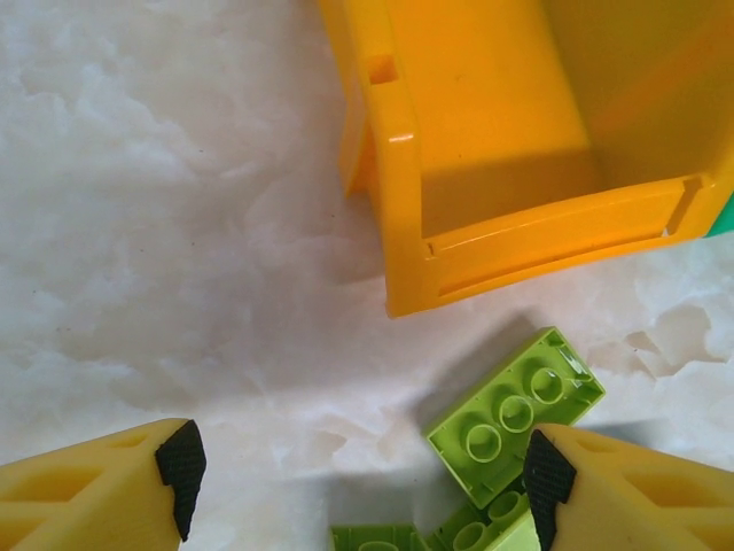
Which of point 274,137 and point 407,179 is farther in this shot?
point 274,137

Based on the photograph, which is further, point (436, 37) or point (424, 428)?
point (436, 37)

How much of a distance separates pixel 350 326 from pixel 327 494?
0.061 meters

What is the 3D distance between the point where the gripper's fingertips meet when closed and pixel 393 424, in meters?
0.078

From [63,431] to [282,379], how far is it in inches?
3.03

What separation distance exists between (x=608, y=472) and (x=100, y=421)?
15.8 centimetres

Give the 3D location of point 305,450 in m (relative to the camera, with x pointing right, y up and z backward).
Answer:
(-0.020, -0.062, -0.164)

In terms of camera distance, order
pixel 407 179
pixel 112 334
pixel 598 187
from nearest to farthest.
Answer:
pixel 407 179, pixel 112 334, pixel 598 187

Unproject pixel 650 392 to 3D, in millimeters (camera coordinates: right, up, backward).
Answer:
(119, -46, -183)

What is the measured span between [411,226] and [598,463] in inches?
2.77

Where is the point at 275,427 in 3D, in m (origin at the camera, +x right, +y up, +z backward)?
(-0.030, -0.054, -0.164)

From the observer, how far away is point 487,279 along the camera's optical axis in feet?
0.476

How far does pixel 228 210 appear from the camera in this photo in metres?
0.173

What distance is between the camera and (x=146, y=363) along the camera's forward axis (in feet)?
0.530

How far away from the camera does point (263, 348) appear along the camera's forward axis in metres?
0.167

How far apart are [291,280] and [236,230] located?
0.029 meters

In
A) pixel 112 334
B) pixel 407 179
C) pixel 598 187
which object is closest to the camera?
pixel 407 179

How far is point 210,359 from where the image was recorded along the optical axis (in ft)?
0.539

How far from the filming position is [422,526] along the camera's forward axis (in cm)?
16.4

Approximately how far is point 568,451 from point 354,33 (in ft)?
0.325

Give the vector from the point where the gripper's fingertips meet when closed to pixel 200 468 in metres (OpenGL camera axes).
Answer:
(-0.034, -0.005, 0.000)

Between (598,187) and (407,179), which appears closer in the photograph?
(407,179)

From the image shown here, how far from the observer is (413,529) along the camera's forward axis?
0.524 feet

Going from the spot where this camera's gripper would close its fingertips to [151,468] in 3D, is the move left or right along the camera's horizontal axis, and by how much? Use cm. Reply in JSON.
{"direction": "left", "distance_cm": 3.5}

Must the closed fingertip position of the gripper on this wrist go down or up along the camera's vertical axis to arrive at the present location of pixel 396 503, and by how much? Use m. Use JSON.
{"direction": "down", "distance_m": 0.048}

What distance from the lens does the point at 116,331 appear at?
16.2cm

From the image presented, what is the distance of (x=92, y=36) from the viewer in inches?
6.96
